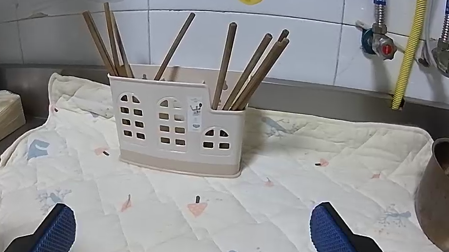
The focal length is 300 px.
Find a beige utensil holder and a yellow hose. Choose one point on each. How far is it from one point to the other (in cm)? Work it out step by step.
Beige utensil holder: at (168, 124), depth ≈ 41.2 cm
Yellow hose: at (398, 92), depth ≈ 42.3 cm
Offset in the image plane ≈ 39.1 cm
Depth offset = 42.3 - 41.2 = 1.1 cm
Distance = √(offset in the image plane² + depth offset²) = √(39.1² + 1.1²) = 39.1 cm
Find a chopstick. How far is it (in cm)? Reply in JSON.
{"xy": [190, 17], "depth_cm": 46.8}
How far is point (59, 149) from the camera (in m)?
0.49
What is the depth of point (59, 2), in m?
0.53
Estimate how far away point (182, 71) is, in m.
0.44
